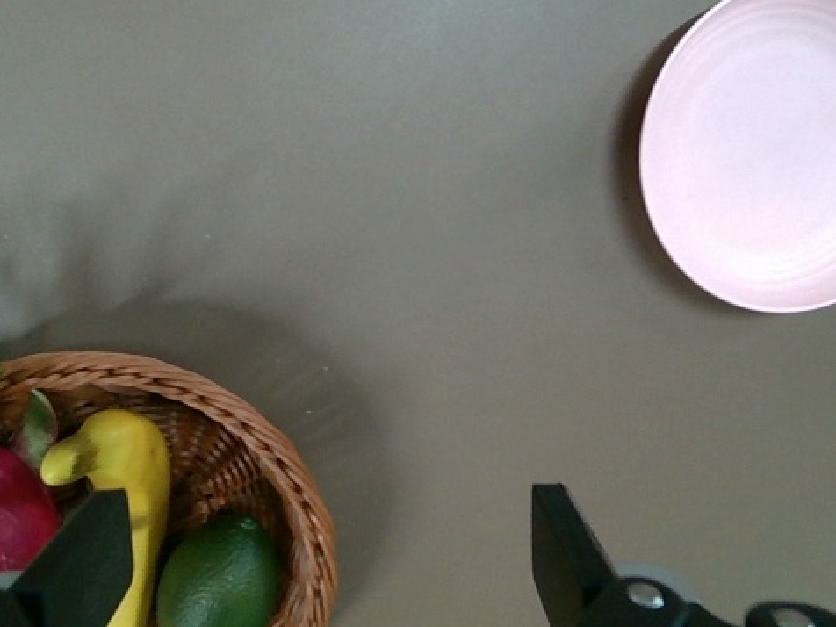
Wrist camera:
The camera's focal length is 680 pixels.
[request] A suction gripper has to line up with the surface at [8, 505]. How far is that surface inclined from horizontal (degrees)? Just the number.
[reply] 70
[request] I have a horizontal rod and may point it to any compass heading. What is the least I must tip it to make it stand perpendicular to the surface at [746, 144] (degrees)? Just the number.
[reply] 89
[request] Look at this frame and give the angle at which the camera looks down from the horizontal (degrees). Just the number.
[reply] 73
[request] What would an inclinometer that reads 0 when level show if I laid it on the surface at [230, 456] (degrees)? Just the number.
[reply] 8
